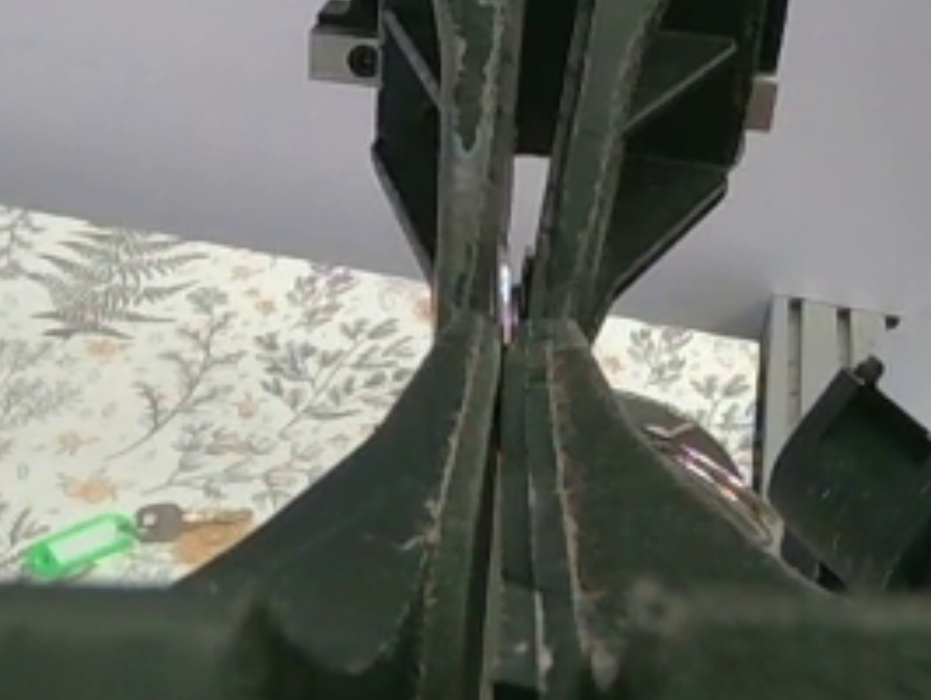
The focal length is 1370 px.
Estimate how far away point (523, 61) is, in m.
0.179
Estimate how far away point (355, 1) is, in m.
0.234
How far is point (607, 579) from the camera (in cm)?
7.8
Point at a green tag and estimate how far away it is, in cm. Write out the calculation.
Pixel: (68, 554)
Edges: (30, 569), (134, 529)
Size in the image = sqrt((134 - 30)^2 + (569 - 529)^2) = 111 px
Actual size ≈ 4.7 cm
Depth = focal length * actual size / size in the image = 1370 * 4.7 / 111 = 58.0 cm
